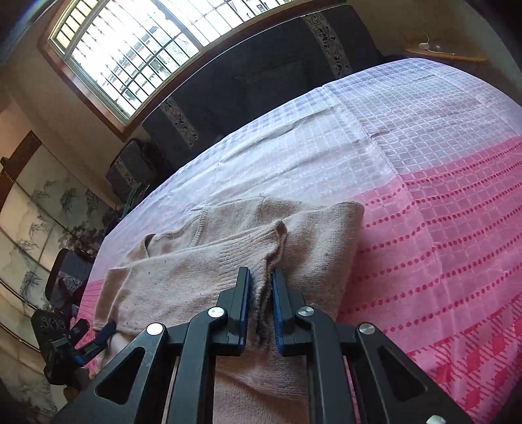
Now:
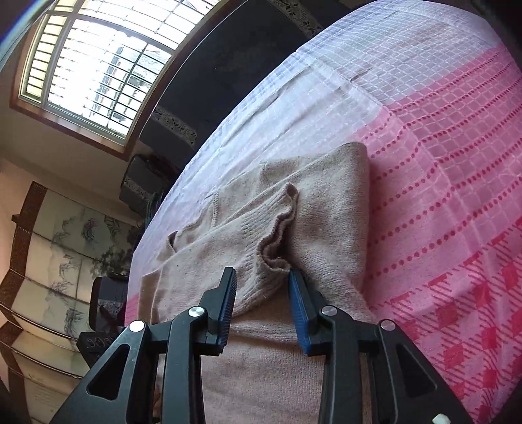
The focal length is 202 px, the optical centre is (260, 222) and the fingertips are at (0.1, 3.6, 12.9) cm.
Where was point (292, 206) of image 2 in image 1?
[278, 247]
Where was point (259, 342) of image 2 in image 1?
[220, 375]
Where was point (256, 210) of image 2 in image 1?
[239, 240]
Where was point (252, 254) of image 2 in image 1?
[224, 284]
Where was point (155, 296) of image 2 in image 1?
[118, 294]
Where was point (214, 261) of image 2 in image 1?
[186, 281]
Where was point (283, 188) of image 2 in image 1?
[272, 225]
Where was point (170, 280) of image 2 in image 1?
[137, 284]
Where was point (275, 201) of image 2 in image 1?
[261, 235]
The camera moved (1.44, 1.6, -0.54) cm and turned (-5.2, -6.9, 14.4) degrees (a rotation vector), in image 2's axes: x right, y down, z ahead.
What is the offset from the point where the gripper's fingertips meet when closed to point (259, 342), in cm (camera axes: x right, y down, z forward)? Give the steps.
Match in image 1: (220, 375)
Lens distortion: large, but it mostly cancels out here
With the camera's turn undone = (220, 375) rotated by (5.2, 6.9, -14.4) degrees = (281, 349)
Parallax in x = 281 - 259 = 22 px
Pixels from centre = 281 - 260 = 21 px
Depth = (focal length × move right - pixels from centre × move ahead) / parallax = (202 × 1.44 - 21 × (-0.54)) / 22 = (290.88 - (-11.34)) / 22 = 302.22 / 22 = 13.7 cm
Right of the camera ≈ 0.0 cm
Down from the camera ≈ 9.4 cm
Offset = (right, down, depth) - fingertips = (0.0, 9.4, 13.7) - (0.1, 3.6, 12.9) = (-0.1, 5.8, 0.8) cm
Between the fingers? no
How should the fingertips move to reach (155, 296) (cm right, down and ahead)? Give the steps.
Match in image 1: (118, 294)
Lens distortion: too large to triangulate
Estimated depth ≈ 30.1 cm
Right of the camera ≈ -18.3 cm
Down from the camera ≈ 13.1 cm
Offset = (right, down, depth) - fingertips = (-18.3, 13.1, 30.1) - (0.1, 3.6, 12.9) = (-18.4, 9.5, 17.2) cm
Between the fingers? no
